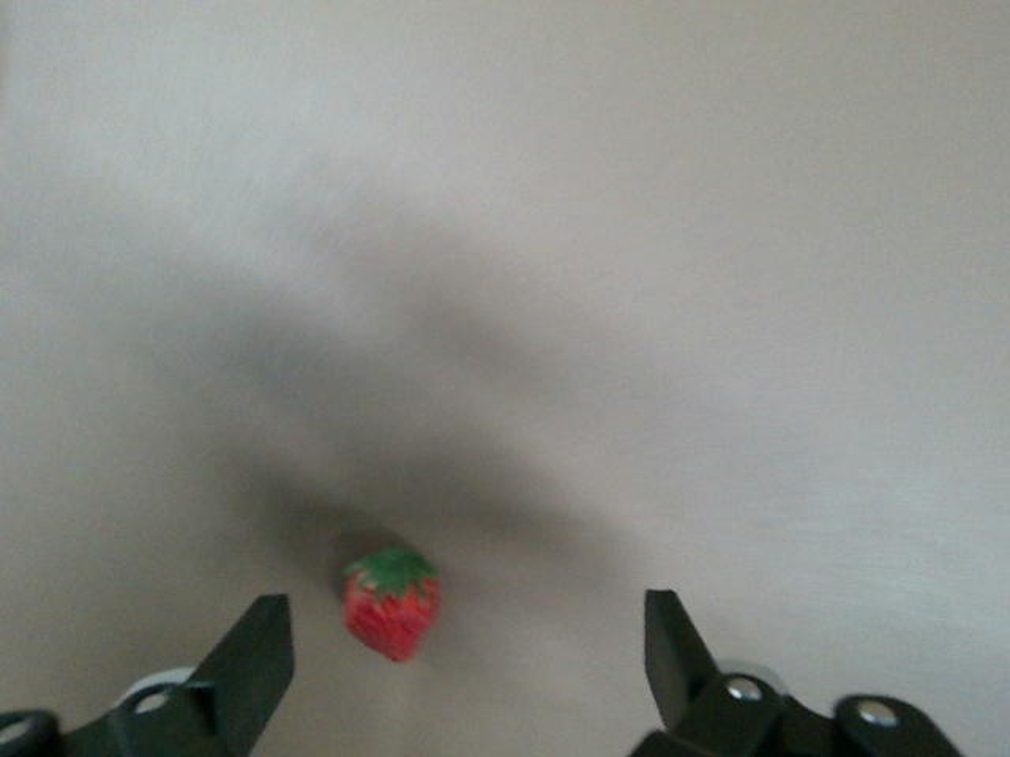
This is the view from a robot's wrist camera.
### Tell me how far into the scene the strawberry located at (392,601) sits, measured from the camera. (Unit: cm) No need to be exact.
Roughly 20 cm.

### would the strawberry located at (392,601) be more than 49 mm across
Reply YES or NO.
NO.

